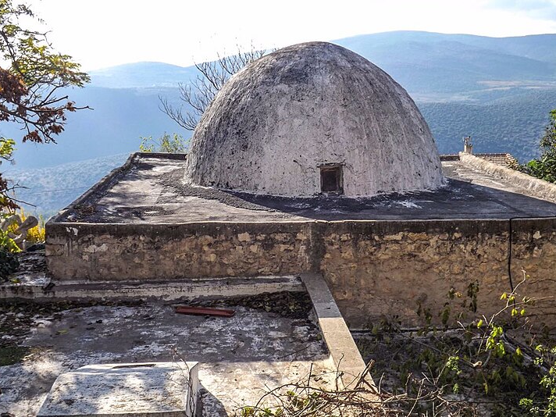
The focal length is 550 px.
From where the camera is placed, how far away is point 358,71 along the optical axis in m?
10.4

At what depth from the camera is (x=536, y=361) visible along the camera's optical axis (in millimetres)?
5296

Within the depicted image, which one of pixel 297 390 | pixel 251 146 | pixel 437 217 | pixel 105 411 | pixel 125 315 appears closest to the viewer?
pixel 105 411

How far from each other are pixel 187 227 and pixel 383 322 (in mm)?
2949

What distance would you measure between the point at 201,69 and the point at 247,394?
29651mm

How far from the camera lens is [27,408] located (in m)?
4.69

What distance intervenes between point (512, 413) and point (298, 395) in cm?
265

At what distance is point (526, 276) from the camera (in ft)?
25.3

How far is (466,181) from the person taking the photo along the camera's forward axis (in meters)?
11.4

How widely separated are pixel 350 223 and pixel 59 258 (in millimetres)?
3936

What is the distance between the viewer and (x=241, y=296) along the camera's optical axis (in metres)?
7.25

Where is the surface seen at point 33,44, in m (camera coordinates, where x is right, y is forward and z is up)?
(-6.84, 15.39, 4.57)

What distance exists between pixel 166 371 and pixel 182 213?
14.4 ft

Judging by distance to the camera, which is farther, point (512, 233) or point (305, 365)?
point (512, 233)

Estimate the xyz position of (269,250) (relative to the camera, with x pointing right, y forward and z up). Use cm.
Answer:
(-12, 744, -56)

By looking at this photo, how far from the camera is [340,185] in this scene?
31.8 feet

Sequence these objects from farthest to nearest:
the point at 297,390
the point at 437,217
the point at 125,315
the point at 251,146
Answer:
1. the point at 251,146
2. the point at 437,217
3. the point at 125,315
4. the point at 297,390

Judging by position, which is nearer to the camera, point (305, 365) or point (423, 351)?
point (305, 365)

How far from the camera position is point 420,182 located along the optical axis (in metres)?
10.2

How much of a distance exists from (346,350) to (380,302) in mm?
2548

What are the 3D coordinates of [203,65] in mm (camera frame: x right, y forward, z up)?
(-4614, 34080, 8867)

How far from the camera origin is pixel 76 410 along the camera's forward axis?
3.94 metres

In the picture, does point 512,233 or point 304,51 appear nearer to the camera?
point 512,233
